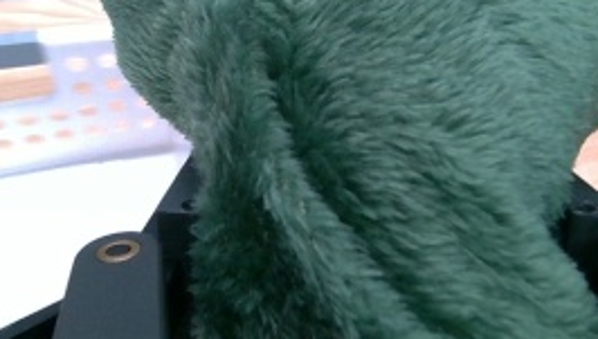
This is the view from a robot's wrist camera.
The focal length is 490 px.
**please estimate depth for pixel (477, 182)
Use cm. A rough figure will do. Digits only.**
6

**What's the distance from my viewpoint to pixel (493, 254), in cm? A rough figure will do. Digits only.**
6

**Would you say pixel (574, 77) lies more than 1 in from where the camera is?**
Yes.

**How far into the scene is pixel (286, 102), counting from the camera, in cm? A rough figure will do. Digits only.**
7

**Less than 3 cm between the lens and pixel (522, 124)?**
No.

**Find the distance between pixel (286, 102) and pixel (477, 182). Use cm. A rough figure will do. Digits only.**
3

